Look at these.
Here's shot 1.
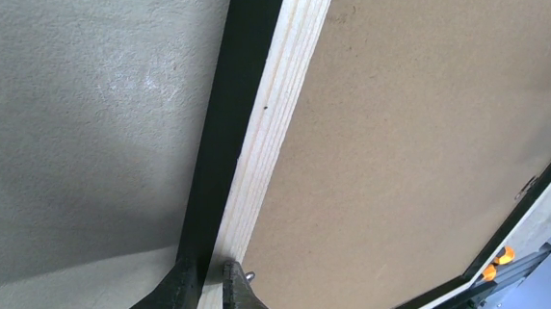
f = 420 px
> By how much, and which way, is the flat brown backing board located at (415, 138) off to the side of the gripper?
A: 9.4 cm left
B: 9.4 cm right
B
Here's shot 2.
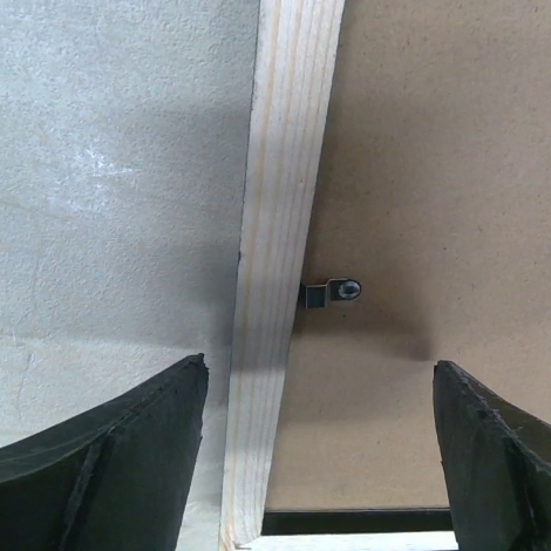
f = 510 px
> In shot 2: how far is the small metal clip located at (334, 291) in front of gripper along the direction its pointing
1.6 cm.
